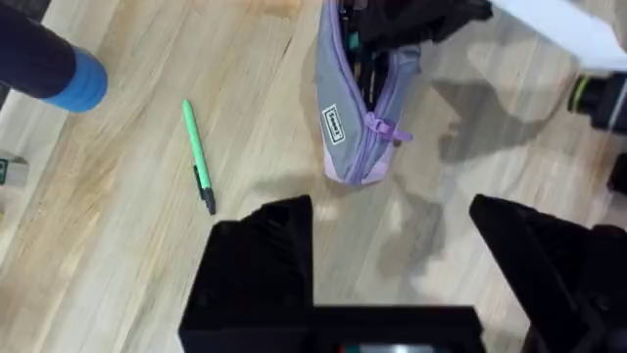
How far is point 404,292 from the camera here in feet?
1.351

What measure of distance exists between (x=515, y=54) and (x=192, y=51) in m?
0.397

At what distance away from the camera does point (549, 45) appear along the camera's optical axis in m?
0.429

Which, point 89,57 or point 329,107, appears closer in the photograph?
point 329,107

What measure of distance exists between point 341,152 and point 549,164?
0.819 feet

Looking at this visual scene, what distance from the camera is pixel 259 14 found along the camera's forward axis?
45.0 cm

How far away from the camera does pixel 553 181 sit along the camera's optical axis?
41.4cm

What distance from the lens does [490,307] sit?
0.406 metres

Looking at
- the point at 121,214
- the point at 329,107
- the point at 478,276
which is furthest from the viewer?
the point at 121,214

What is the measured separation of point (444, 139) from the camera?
1.394 ft

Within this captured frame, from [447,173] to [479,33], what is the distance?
0.576 ft

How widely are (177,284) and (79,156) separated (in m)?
0.203

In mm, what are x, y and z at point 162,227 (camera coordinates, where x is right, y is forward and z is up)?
(-180, 432, -58)

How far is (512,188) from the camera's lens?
0.416m

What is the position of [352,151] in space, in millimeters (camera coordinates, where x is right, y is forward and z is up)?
(42, 357, 29)

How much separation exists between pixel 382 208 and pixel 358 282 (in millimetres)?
91

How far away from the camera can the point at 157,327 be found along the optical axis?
1.385 feet

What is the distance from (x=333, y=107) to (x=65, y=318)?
0.404 meters

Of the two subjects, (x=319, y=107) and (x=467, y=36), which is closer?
(x=319, y=107)

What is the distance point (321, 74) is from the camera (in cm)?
37.8

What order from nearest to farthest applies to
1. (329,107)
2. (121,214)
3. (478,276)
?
(329,107)
(478,276)
(121,214)

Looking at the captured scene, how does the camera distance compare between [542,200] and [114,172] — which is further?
[114,172]

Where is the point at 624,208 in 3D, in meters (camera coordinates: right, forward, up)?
(0.359, 0.408, -0.032)
